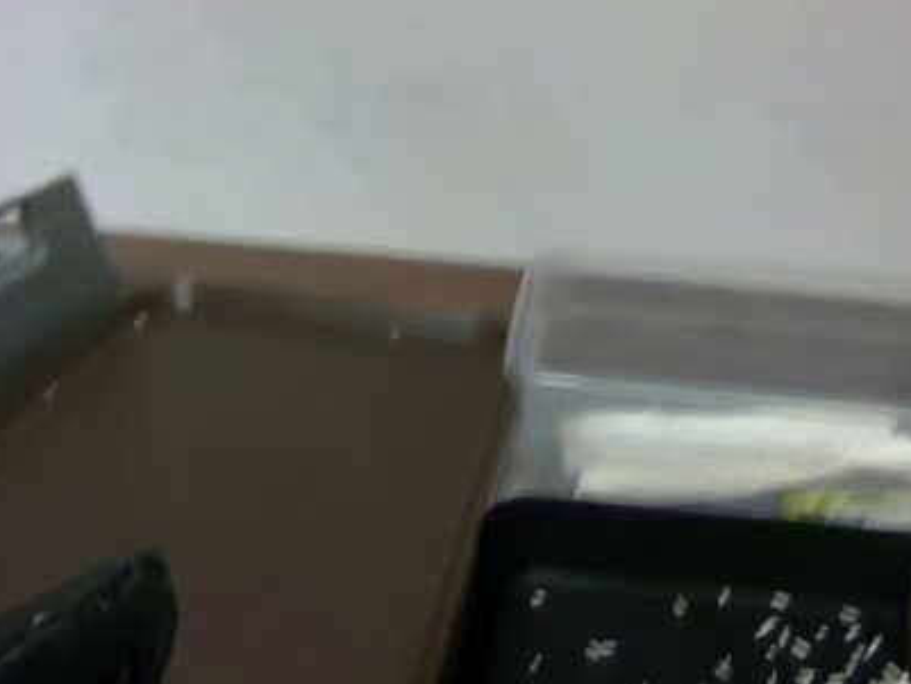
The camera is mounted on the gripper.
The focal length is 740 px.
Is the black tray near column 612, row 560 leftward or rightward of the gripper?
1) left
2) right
2

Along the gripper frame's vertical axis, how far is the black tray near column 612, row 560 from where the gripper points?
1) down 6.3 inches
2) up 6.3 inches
1

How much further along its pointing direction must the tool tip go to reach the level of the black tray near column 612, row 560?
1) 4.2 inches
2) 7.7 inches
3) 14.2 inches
2

